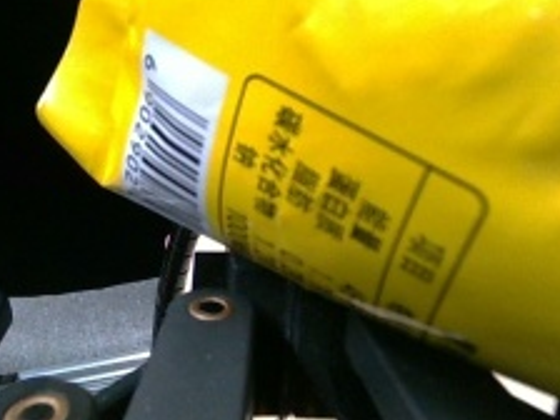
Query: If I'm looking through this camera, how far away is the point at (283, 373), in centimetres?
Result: 8.8
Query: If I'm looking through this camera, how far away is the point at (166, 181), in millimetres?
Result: 73
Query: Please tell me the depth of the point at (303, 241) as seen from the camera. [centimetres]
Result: 6.8
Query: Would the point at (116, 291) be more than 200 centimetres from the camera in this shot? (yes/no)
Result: no
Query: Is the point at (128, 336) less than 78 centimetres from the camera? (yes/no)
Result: no
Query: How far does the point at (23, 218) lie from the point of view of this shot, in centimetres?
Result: 96.8
